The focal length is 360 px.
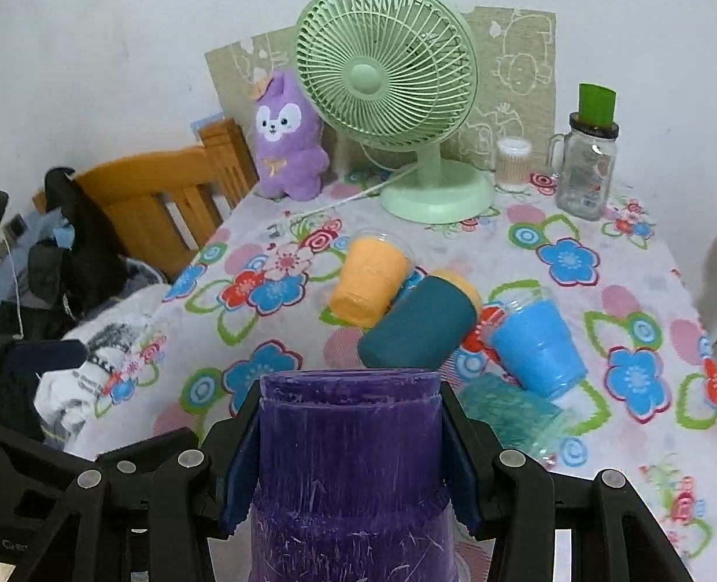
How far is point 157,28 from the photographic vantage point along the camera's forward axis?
0.472 meters

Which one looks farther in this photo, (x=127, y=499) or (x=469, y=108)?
(x=469, y=108)

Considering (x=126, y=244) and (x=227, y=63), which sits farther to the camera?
(x=126, y=244)

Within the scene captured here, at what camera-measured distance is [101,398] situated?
0.349 meters

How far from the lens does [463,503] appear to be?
2.84 inches

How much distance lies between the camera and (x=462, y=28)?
0.259 metres

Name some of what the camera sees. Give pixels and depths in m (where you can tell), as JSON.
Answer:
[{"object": "green lid", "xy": [597, 106], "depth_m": 0.326}, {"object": "orange cup", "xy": [370, 283], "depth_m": 0.338}, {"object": "clear teal cup", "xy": [509, 413]}, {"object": "purple cup", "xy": [353, 505], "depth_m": 0.073}, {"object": "blue cup", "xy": [540, 349], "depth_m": 0.249}, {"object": "purple plush toy", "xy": [290, 134], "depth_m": 0.519}]

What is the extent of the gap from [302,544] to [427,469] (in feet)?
0.122

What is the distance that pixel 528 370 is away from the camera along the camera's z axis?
255 mm

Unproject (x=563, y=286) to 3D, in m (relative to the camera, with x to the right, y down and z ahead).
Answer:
(0.230, -0.006, 0.354)

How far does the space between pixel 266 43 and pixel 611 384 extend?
0.680 m

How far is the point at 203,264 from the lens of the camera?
1.665 feet

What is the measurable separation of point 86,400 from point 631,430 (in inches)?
28.45

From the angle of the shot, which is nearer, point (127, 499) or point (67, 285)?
point (127, 499)

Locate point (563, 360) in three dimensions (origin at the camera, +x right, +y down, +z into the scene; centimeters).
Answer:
(15.9, 5.3, 24.0)

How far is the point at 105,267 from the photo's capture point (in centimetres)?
82.4

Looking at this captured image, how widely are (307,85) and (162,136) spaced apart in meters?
0.477

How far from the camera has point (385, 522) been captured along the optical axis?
7.2cm
